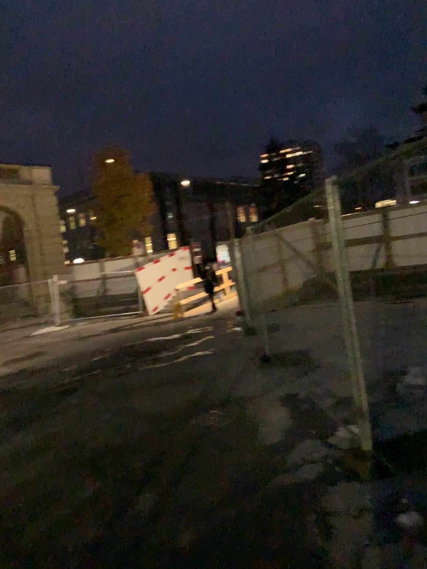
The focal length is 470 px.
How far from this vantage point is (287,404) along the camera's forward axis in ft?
15.5

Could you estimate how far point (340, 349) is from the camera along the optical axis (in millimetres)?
3723

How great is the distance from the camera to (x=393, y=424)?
9.20ft

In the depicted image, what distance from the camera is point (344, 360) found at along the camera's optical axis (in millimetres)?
3486

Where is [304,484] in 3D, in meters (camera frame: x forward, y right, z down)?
(3.11, 0.61, 1.36)

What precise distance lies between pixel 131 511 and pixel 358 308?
1989mm

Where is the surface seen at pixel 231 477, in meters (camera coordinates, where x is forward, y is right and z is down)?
(3.38, 0.13, 1.42)

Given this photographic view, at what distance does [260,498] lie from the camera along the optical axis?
9.84 ft

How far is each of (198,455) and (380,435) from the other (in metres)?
1.50

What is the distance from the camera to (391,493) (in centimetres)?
283

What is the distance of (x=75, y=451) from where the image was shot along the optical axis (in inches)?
171

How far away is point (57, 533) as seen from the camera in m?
2.95

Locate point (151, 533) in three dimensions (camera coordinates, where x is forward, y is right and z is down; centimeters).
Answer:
(279, -36, 151)

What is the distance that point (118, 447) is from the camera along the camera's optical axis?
14.1 feet
